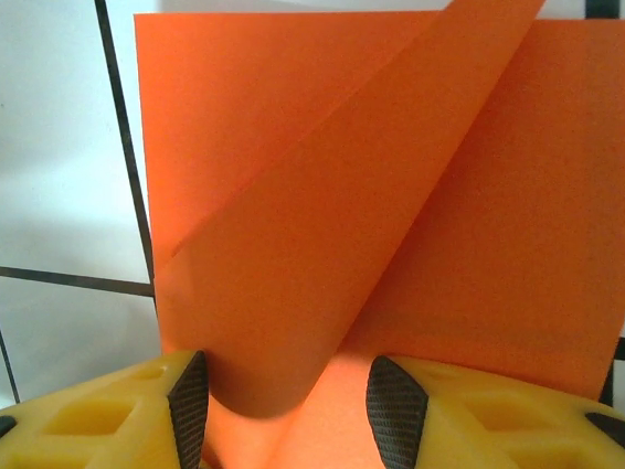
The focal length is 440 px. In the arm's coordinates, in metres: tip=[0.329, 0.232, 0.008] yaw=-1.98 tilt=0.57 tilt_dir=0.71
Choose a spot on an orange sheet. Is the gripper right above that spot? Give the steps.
Orange sheet: pixel (304, 134)
Going straight down, the gripper lands at: (297, 370)
Error right in the picture ≈ 0.000 m
Error up in the picture ≈ 0.049 m
Picture right, in the arm's axes = (cos(yaw), sin(yaw)) = (cos(-1.98), sin(-1.98)) = (-0.398, -0.917)
Picture up, in the arm's axes = (-sin(yaw), cos(yaw)) = (0.917, -0.398)
Move = error right × picture right + error up × picture up = 0.000 × (-0.398, -0.917) + 0.049 × (0.917, -0.398) = (0.045, -0.020) m
Goal = tip + move = (0.329, 0.232) + (0.045, -0.020) = (0.374, 0.212) m
Distance to move = √(0.045² + (-0.020)²) = 0.049 m
Lined up (within 0.02 m)? 0.049 ≥ 0.02, so no
